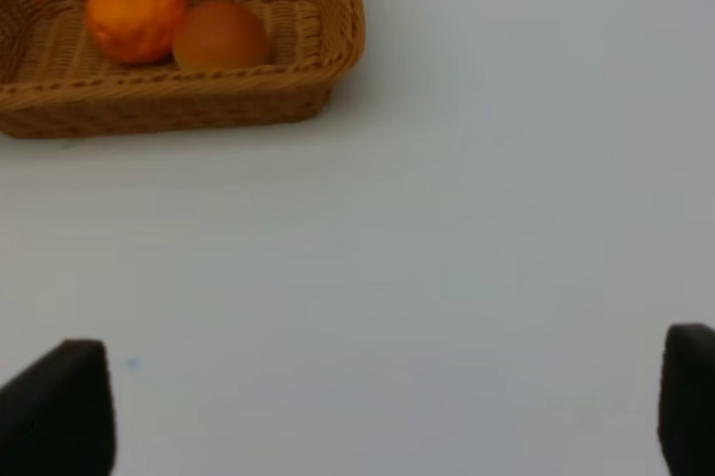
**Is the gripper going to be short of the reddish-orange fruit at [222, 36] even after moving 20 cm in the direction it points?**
yes

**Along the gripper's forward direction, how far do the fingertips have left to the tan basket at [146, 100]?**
about 38.7 cm

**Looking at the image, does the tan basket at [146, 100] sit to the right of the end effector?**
no

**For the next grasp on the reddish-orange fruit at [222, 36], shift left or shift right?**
left

